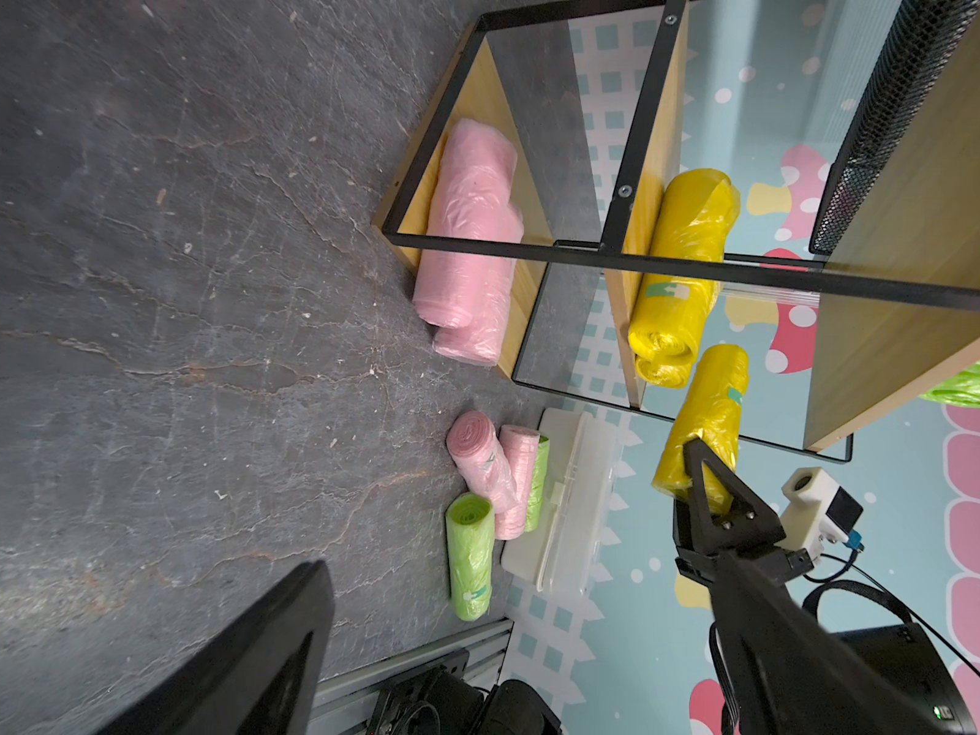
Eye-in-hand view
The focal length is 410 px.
If something were placed exactly halfway between the glossy yellow roll at (708, 414) and the pink roll at (471, 442), would it appear to the left of the glossy yellow roll at (708, 414)? -> yes
If the image were flipped top to bottom before planning, on which side, left or right, would the glossy yellow roll at (708, 414) appear? -> right
If the green roll at (468, 516) were slid right in the camera's view with the gripper held still, would the two get closer? -> yes
